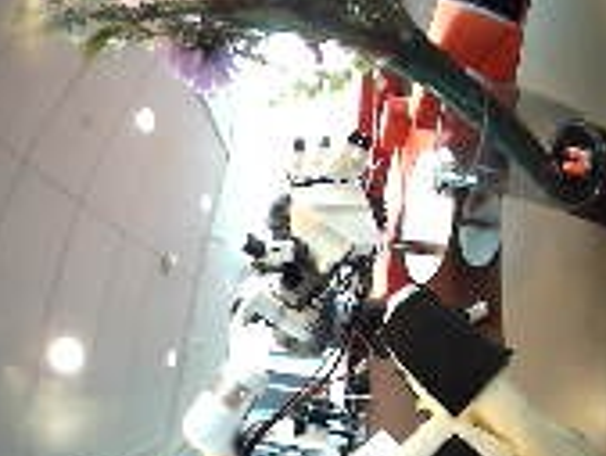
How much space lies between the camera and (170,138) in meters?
3.06

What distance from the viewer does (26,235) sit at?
119.7 cm

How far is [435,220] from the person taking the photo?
64.43 inches

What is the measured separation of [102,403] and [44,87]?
2.64m

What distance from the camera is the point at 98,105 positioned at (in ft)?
6.19

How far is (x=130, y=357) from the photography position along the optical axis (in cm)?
213.7

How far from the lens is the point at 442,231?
1.53 m

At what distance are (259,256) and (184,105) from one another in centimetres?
394.6

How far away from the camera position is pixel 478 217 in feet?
5.94

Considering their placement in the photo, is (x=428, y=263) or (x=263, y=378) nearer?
(x=263, y=378)

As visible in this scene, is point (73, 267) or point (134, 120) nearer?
point (73, 267)

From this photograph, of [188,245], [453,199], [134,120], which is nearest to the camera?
[453,199]

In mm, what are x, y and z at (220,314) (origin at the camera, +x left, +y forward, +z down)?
(1437, 4463, 1501)

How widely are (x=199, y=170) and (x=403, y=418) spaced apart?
413.1 centimetres

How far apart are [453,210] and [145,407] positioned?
3350 mm

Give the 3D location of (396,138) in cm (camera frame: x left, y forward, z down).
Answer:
(-85.5, 243.8, -82.6)

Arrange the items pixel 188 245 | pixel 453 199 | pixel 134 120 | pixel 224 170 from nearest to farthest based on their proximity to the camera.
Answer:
pixel 453 199 < pixel 134 120 < pixel 188 245 < pixel 224 170

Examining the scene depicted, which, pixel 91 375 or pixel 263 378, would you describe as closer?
pixel 263 378

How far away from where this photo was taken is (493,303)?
5.064 feet

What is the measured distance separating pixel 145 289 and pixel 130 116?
71.23 inches

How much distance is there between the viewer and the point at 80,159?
170.3 centimetres

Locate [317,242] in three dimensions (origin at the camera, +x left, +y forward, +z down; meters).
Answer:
(-0.018, 0.327, 0.017)

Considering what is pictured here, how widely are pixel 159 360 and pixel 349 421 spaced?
3.43 m
